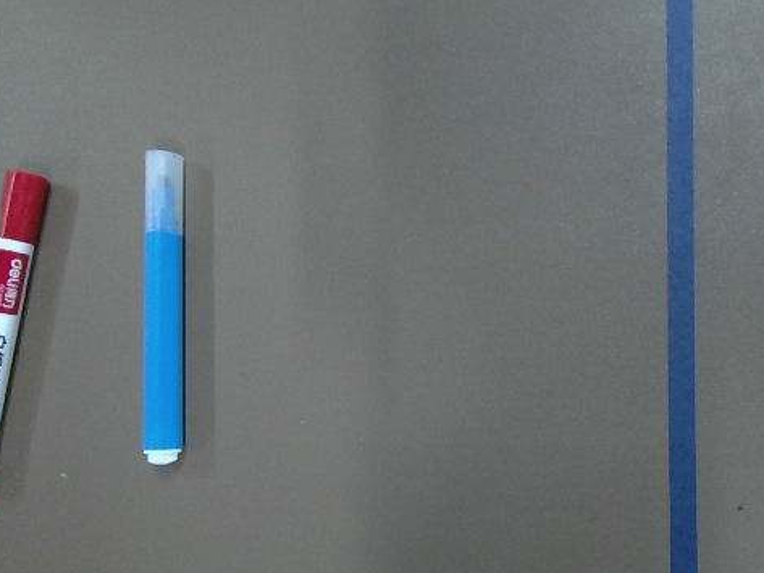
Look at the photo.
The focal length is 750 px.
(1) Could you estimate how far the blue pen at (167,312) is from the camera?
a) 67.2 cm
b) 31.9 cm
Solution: b
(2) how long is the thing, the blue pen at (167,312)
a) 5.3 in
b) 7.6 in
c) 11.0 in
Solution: a
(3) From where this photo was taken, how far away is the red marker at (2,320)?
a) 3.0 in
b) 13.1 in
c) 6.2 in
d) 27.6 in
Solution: b
